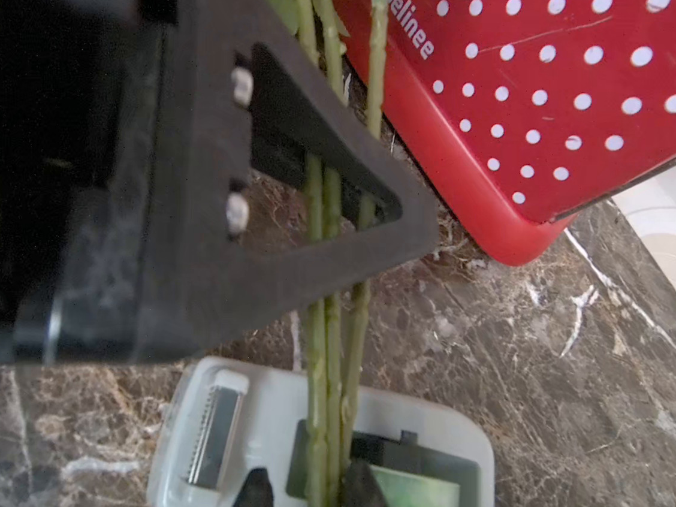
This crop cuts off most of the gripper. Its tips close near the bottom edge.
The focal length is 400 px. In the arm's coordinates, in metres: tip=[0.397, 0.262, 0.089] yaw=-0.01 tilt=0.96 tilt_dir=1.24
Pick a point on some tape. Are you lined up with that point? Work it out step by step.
Tape: at (450, 432)
Going straight down, the gripper lands at: (309, 485)
Error right in the image ≈ 0.067 m
Error up in the image ≈ 0.013 m
Image right, in the arm's axes = (cos(yaw), sin(yaw)) = (cos(-0.01), sin(-0.01)) = (1.000, -0.010)
Image up, in the arm's axes = (-sin(yaw), cos(yaw)) = (0.010, 1.000)
Move = error right × image right + error up × image up = 0.067 × (1.000, -0.010) + 0.013 × (0.010, 1.000) = (0.067, 0.012) m
New position = tip + move = (0.397, 0.262) + (0.067, 0.012) = (0.464, 0.274) m
Distance to move = √(0.067² + 0.012²) = 0.068 m
Lined up (within 0.02 m)? 0.068 ≥ 0.02, so no
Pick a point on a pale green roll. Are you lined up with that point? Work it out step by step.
Pale green roll: at (419, 498)
Going straight down, the gripper lands at: (309, 485)
Error right in the image ≈ 0.043 m
Error up in the image ≈ -0.006 m
Image right, in the arm's axes = (cos(yaw), sin(yaw)) = (cos(-0.01), sin(-0.01)) = (1.000, -0.010)
Image up, in the arm's axes = (-sin(yaw), cos(yaw)) = (0.010, 1.000)
Move = error right × image right + error up × image up = 0.043 × (1.000, -0.010) + (-0.006) × (0.010, 1.000) = (0.043, -0.006) m
New position = tip + move = (0.397, 0.262) + (0.043, -0.006) = (0.440, 0.256) m
Distance to move = √(0.043² + (-0.006)²) = 0.043 m
Lined up (within 0.02 m)? 0.043 ≥ 0.02, so no
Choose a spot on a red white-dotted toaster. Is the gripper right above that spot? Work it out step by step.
Red white-dotted toaster: at (606, 54)
Going straight down, the gripper lands at: (309, 485)
Error right in the image ≈ 0.108 m
Error up in the image ≈ 0.139 m
Image right, in the arm's axes = (cos(yaw), sin(yaw)) = (cos(-0.01), sin(-0.01)) = (1.000, -0.010)
Image up, in the arm's axes = (-sin(yaw), cos(yaw)) = (0.010, 1.000)
Move = error right × image right + error up × image up = 0.108 × (1.000, -0.010) + 0.139 × (0.010, 1.000) = (0.109, 0.138) m
New position = tip + move = (0.397, 0.262) + (0.109, 0.138) = (0.506, 0.400) m
Distance to move = √(0.109² + 0.138²) = 0.176 m
Lined up (within 0.02 m)? 0.176 ≥ 0.02, so no
